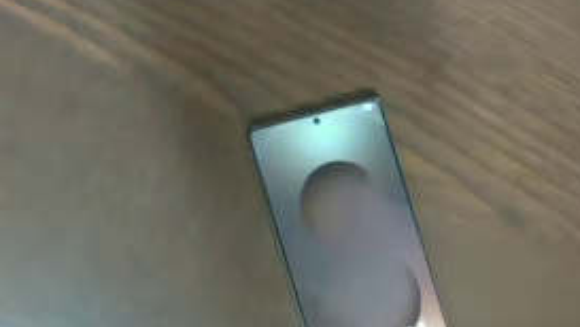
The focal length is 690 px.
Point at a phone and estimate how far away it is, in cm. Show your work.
Pixel: (351, 251)
Endpoints: (289, 277), (419, 238)
Size in pixels = sqrt((419 - 289)^2 + (277 - 238)^2) = 136 px
Real size: about 7.4 cm
Distance = focal length * real size / size in pixels = 690 * 7.4 / 136 = 37.5 cm
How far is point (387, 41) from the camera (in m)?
0.400
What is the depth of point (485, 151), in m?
0.410
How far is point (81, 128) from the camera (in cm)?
34.1
